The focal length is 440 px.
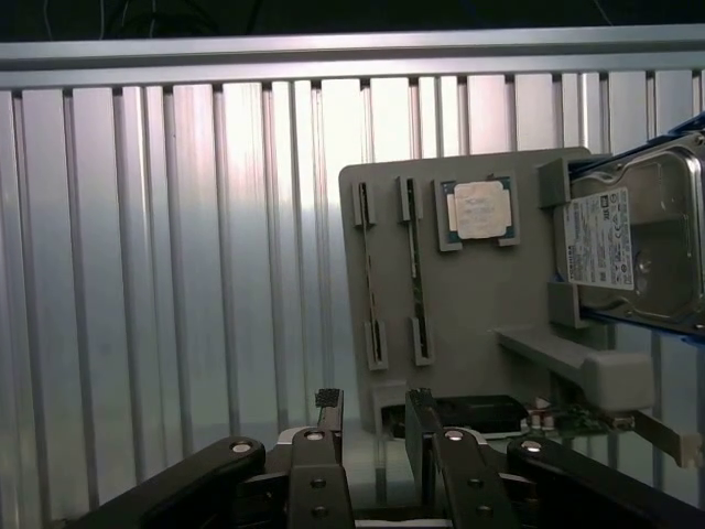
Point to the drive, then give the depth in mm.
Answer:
[633,236], 251 mm

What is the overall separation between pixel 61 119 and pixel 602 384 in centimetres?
42.4

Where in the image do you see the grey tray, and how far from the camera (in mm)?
(474, 320), 349 mm

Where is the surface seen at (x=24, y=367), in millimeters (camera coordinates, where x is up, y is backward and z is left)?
(-79, -348, 265)

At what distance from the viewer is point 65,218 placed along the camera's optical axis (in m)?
0.347

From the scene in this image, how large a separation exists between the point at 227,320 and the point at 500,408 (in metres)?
0.217

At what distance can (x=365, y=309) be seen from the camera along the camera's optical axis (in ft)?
1.137

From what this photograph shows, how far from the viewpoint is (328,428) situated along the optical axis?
0.116 metres

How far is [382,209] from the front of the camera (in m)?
0.345

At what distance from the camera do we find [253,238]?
1.153 ft

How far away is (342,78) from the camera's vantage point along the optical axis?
1.157 ft

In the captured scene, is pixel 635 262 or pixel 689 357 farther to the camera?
pixel 689 357

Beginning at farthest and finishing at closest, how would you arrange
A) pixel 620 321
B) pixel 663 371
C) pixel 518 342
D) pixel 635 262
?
1. pixel 663 371
2. pixel 518 342
3. pixel 620 321
4. pixel 635 262

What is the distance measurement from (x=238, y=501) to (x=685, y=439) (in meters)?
0.258

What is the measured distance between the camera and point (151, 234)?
350 mm

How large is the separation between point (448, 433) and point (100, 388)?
0.335 meters

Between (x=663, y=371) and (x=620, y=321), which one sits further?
(x=663, y=371)

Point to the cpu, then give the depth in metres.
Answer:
(481, 211), 0.335 metres

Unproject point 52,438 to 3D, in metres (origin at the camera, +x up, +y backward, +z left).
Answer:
(-0.137, -0.349, 0.243)

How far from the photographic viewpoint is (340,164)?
35.2 centimetres
